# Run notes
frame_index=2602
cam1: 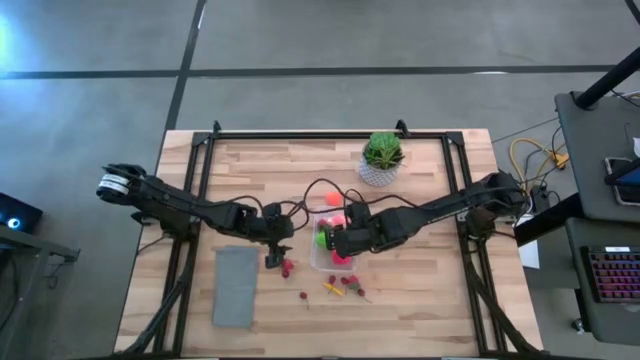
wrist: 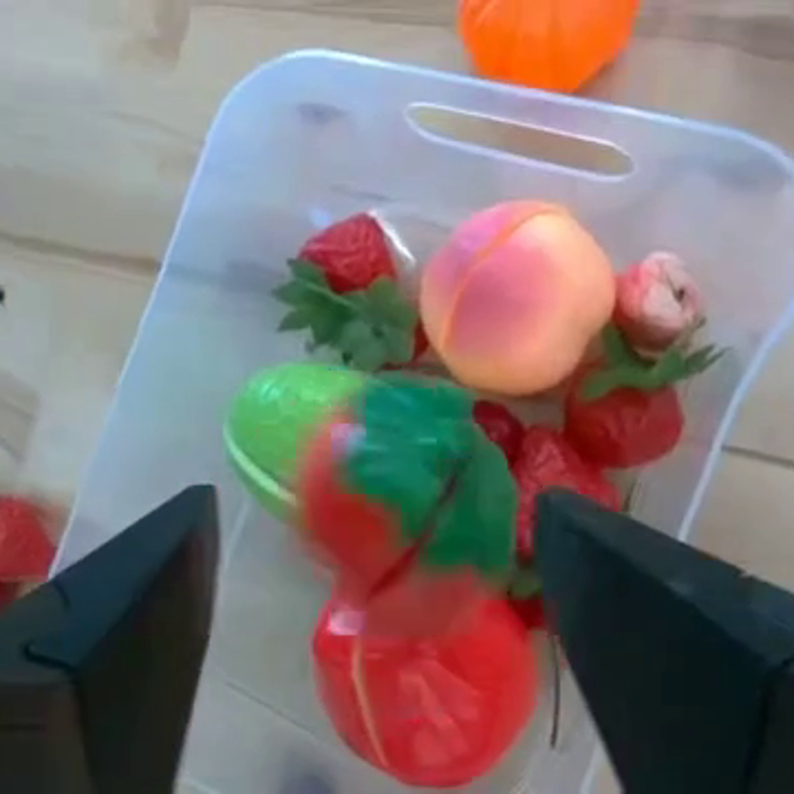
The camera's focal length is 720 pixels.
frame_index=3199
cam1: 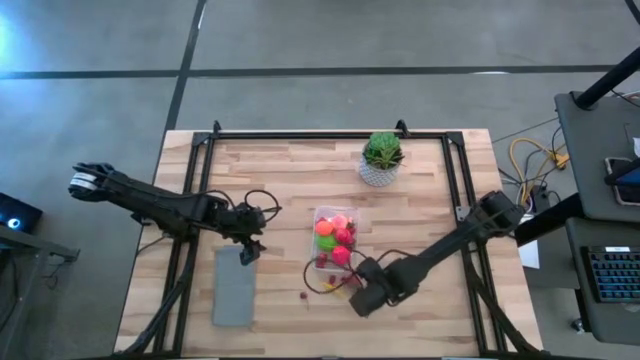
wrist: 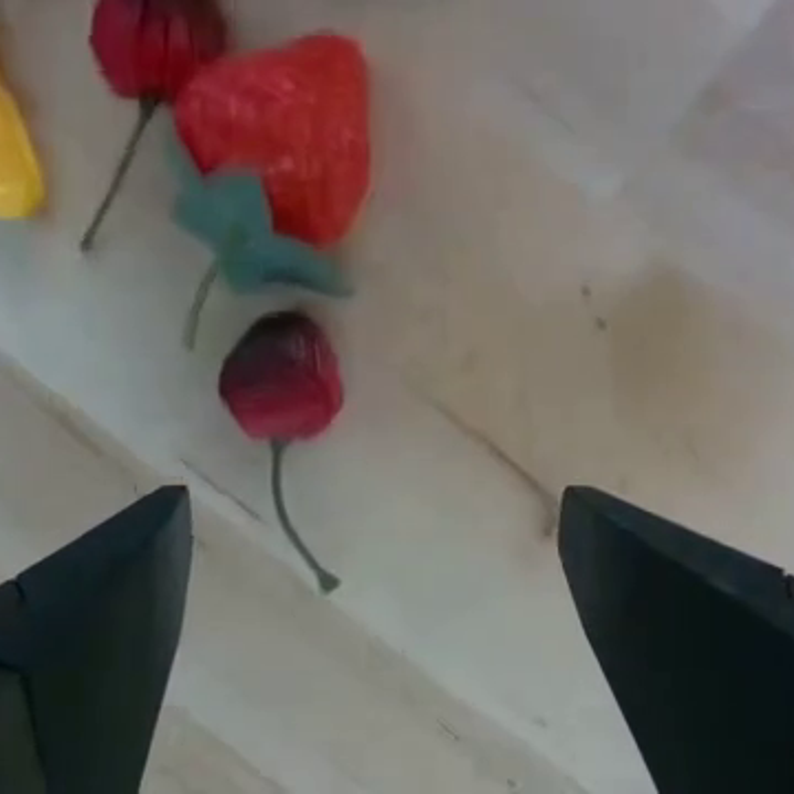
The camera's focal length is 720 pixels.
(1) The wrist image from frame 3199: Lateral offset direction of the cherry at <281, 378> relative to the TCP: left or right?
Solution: left
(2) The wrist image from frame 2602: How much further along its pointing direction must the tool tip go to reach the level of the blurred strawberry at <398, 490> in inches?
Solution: 2.0
